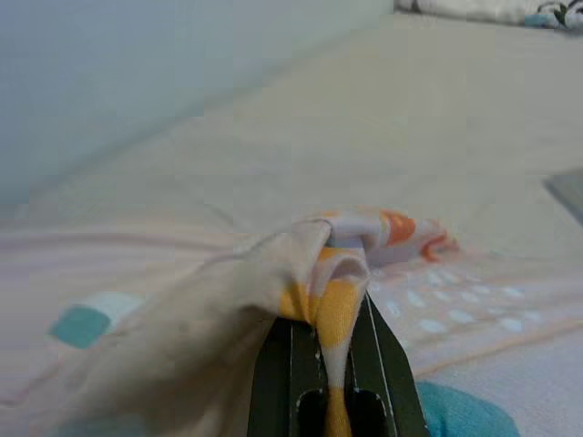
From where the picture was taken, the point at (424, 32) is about 34.8in away.
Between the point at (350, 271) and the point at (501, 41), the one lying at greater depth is the point at (501, 41).
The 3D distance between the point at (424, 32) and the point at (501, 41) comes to 6.9in.
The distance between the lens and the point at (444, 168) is 19.4in.
